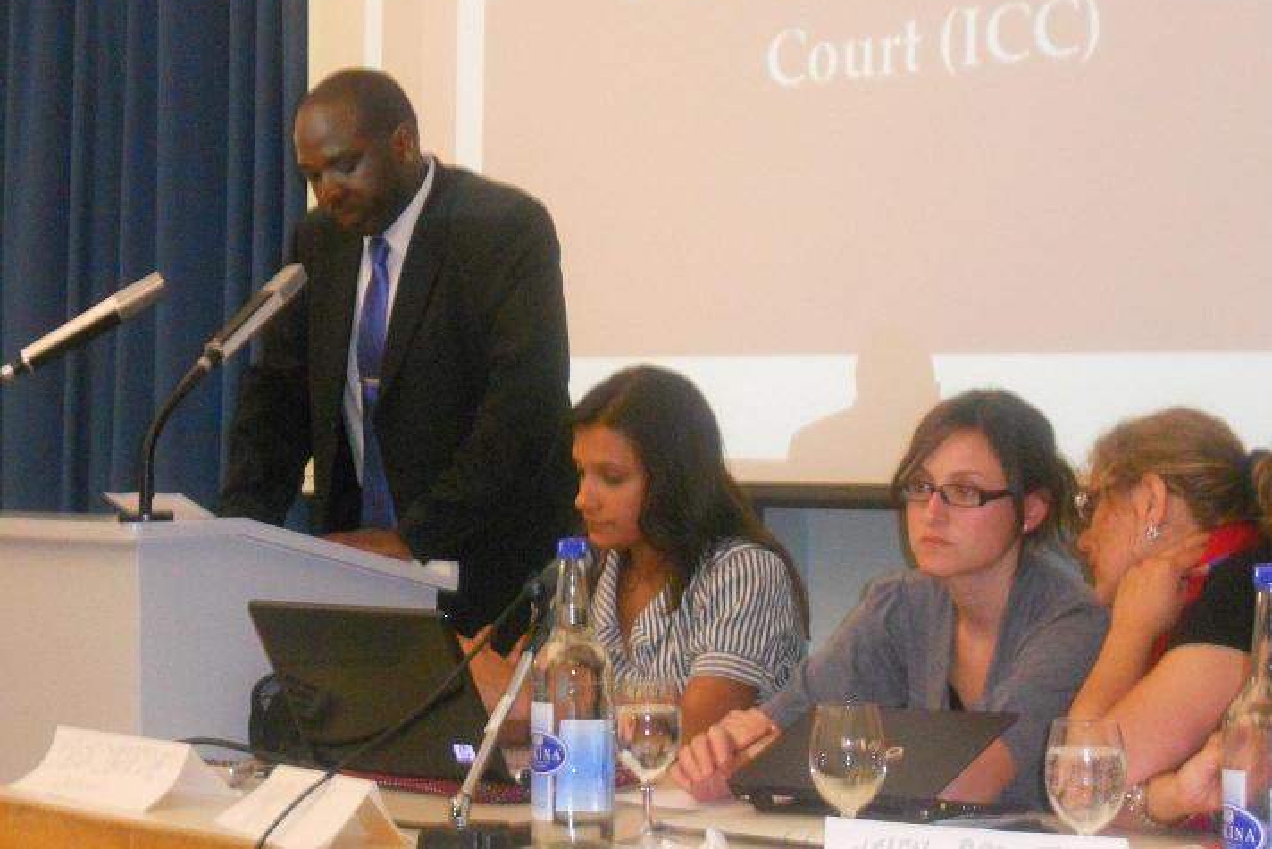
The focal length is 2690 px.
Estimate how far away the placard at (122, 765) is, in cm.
322.0
